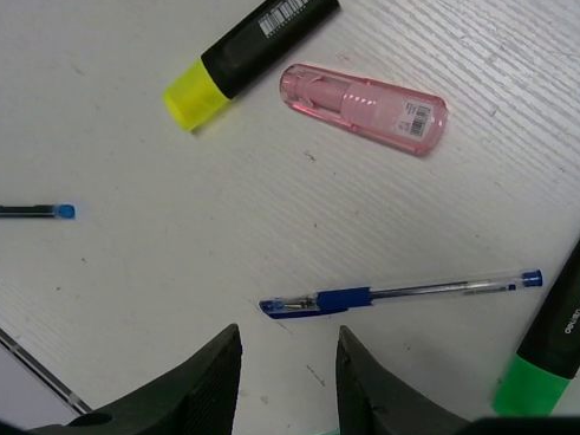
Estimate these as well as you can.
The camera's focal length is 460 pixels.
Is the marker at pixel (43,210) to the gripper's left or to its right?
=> left
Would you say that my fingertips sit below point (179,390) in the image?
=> no
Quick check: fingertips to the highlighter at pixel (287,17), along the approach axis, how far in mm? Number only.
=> 160
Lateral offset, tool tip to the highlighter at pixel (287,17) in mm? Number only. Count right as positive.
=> -4
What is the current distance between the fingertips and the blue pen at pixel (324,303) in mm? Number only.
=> 107
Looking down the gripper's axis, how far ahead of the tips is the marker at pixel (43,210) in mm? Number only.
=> 153
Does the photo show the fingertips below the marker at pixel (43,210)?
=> yes
